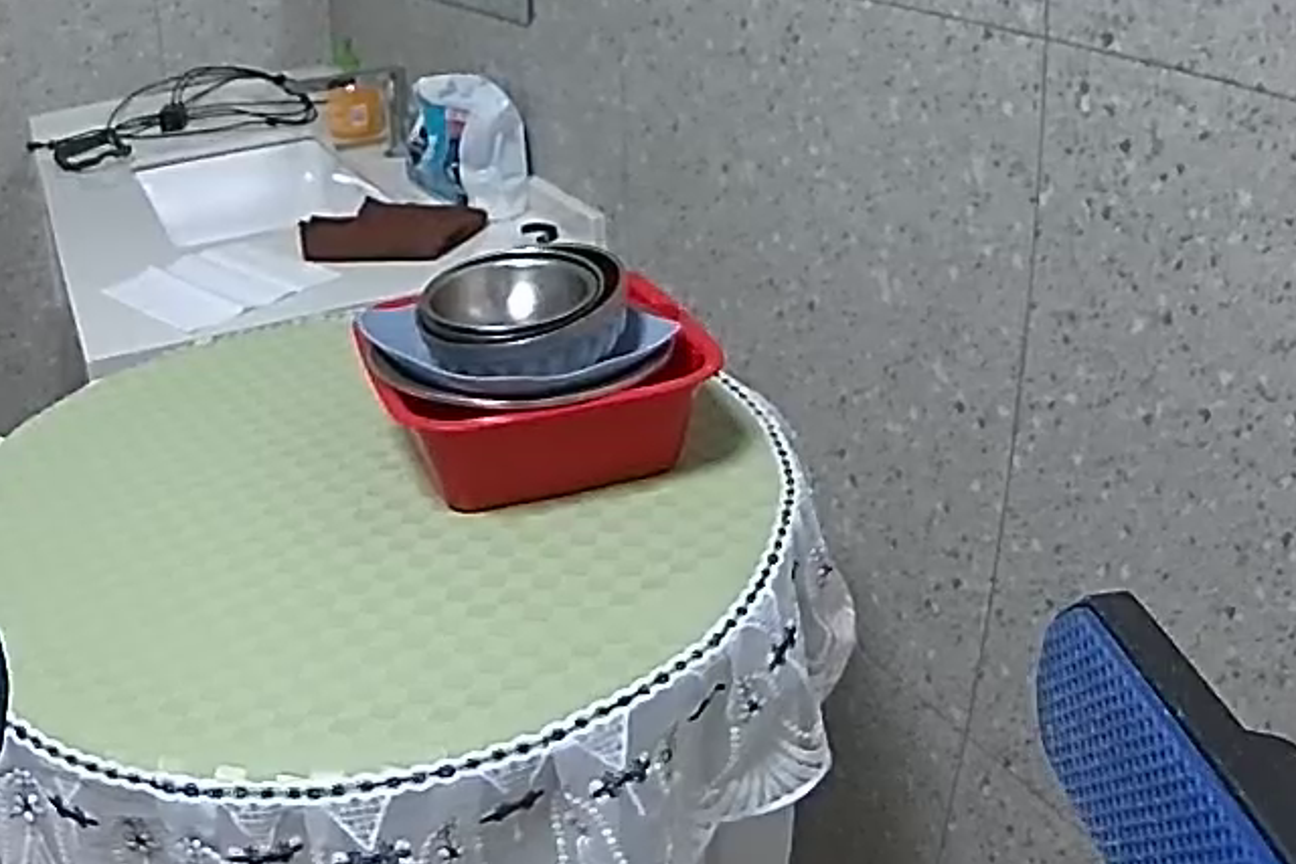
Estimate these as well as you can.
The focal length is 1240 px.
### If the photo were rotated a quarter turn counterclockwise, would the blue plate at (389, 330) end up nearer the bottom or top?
Bottom

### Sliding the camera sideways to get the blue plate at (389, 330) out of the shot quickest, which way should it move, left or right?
Right

